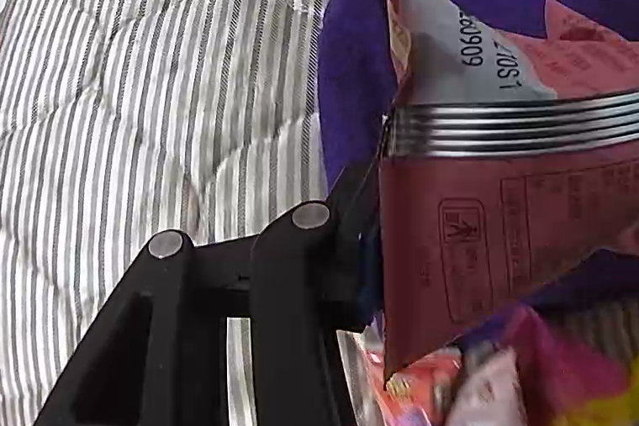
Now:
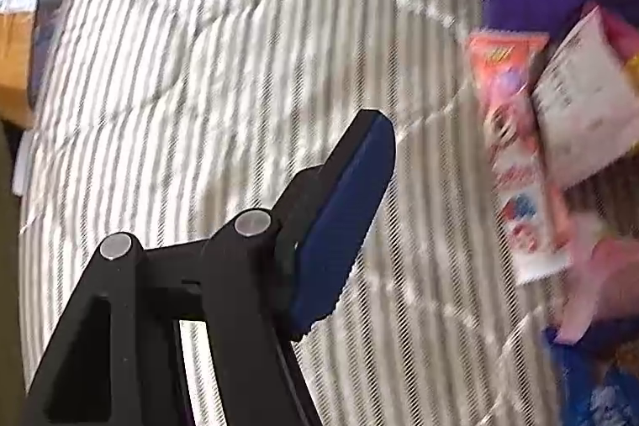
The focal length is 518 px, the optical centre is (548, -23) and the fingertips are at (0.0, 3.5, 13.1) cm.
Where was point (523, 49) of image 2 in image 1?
[427, 384]
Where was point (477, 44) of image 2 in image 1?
[376, 363]
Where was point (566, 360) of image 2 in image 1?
out of view
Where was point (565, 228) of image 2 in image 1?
out of view
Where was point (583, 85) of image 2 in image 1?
out of view
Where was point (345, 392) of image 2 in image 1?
out of view
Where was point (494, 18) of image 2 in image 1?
[391, 341]
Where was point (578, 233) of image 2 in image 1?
out of view
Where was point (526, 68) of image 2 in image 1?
[431, 411]
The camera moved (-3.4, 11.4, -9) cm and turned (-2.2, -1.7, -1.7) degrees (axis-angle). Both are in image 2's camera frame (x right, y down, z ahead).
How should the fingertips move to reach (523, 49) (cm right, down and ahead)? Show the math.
Match in image 1: (427, 384)
Lens distortion: too large to triangulate
Estimated depth ≈ 25.0 cm
Right of the camera = (x - centre x) * depth / focal length = (523 - 548) * 25.0 / 518 = -1.2 cm
Down from the camera = (y - centre y) * depth / focal length = (49 - (-23)) * 25.0 / 518 = 3.5 cm
Offset = (right, down, depth) - fingertips = (-1.2, 3.5, 25.0) - (0.0, 3.5, 13.1) = (-1.2, 0.0, 11.9) cm
If I closed now, would that point be between the fingertips? no
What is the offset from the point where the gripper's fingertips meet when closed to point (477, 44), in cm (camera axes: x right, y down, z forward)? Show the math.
Match in image 1: (376, 363)
Lens distortion: too large to triangulate
Estimated depth ≈ 25.6 cm
Right of the camera = (x - centre x) * depth / focal length = (477 - 548) * 25.6 / 518 = -3.5 cm
Down from the camera = (y - centre y) * depth / focal length = (44 - (-23)) * 25.6 / 518 = 3.3 cm
Offset = (right, down, depth) - fingertips = (-3.5, 3.3, 25.6) - (0.0, 3.5, 13.1) = (-3.5, -0.2, 12.5) cm
If I closed now, would that point be between the fingertips? no
